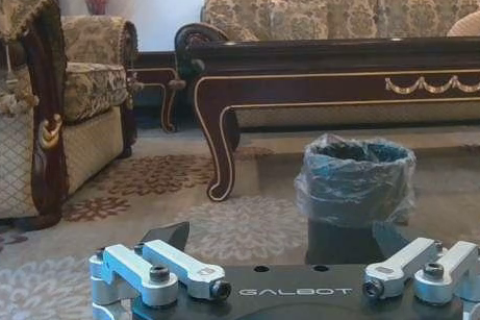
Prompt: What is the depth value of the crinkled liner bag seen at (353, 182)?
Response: It's 79.5 centimetres away.

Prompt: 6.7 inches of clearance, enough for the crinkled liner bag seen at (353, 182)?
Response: no

